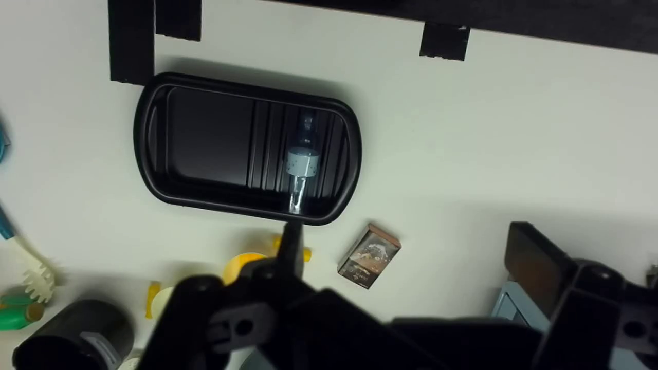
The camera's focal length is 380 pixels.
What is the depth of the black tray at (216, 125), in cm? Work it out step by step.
Actual size ≈ 25.5 cm
Edges: (134, 132), (360, 168)
Apparent size = √((360 − 134)² + (168 − 132)²) = 229 px
Depth = focal length × actual size / apparent size = 380 × 25.5 / 229 = 42.3 cm
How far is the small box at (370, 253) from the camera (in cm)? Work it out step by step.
Actual size ≈ 7.8 cm
Edges: (350, 280), (386, 233)
Apparent size = √((386 − 350)² + (280 − 233)²) = 59 px
Depth = focal length × actual size / apparent size = 380 × 7.8 / 59 = 50.2 cm
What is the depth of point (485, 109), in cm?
42.9
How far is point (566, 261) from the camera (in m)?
0.127
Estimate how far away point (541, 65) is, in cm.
41.1
